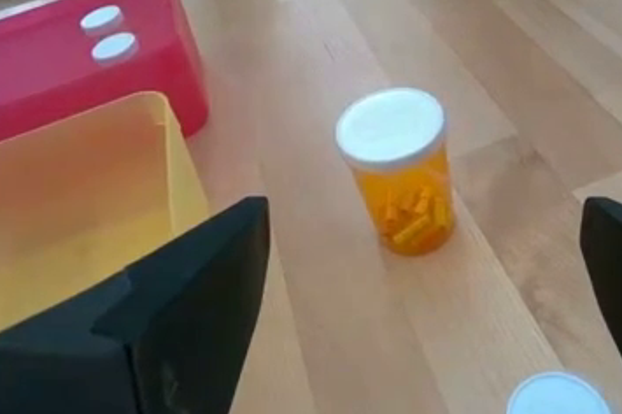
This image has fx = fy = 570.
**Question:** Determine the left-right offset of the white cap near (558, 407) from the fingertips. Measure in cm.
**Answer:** 3.5 to the right

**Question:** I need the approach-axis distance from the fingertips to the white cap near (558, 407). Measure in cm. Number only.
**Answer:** 1.0

